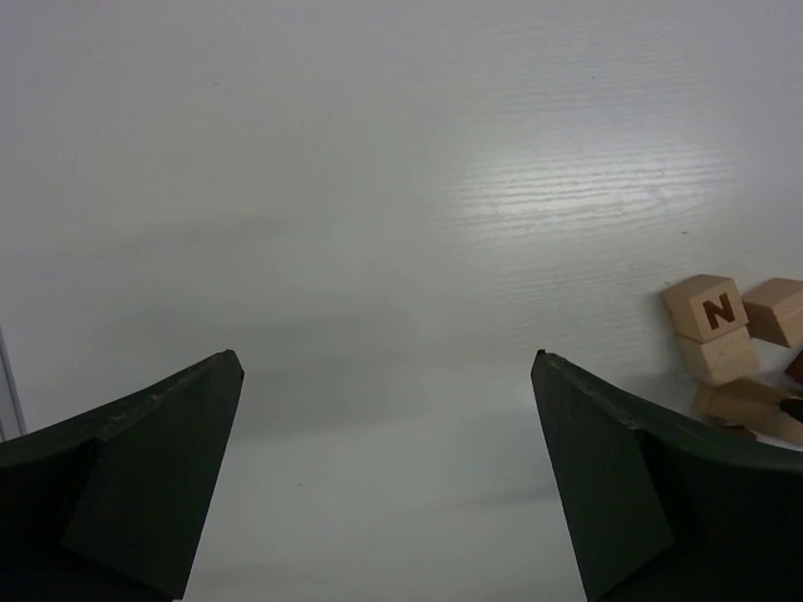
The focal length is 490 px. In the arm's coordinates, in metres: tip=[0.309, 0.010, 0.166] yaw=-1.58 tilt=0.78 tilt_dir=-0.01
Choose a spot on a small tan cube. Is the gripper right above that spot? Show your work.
Small tan cube: pixel (704, 306)
Going straight down, the gripper lands at: (392, 308)
Error right in the picture ≈ 0.182 m
Error up in the picture ≈ 0.003 m
Picture right, in the arm's axes = (cos(yaw), sin(yaw)) = (cos(-1.58), sin(-1.58)) = (-0.009, -1.000)
Picture up, in the arm's axes = (-sin(yaw), cos(yaw)) = (1.000, -0.009)
Move = error right × picture right + error up × picture up = 0.182 × (-0.009, -1.000) + 0.003 × (1.000, -0.009) = (0.001, -0.182) m
Target = tip + move = (0.309, 0.010) + (0.001, -0.182) = (0.310, -0.172) m
Length of the move = √(0.001² + (-0.182)²) = 0.182 m
Lined up (within 0.02 m)? 0.182 ≥ 0.02, so no
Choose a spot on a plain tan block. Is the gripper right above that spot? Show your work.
Plain tan block: pixel (773, 304)
Going straight down, the gripper lands at: (392, 308)
Error right in the picture ≈ 0.226 m
Error up in the picture ≈ 0.004 m
Picture right, in the arm's axes = (cos(yaw), sin(yaw)) = (cos(-1.58), sin(-1.58)) = (-0.009, -1.000)
Picture up, in the arm's axes = (-sin(yaw), cos(yaw)) = (1.000, -0.009)
Move = error right × picture right + error up × picture up = 0.226 × (-0.009, -1.000) + 0.004 × (1.000, -0.009) = (0.002, -0.226) m
Target = tip + move = (0.309, 0.010) + (0.002, -0.226) = (0.311, -0.216) m
Length of the move = √(0.002² + (-0.226)²) = 0.226 m
Lined up (within 0.02 m)? 0.226 ≥ 0.02, so no
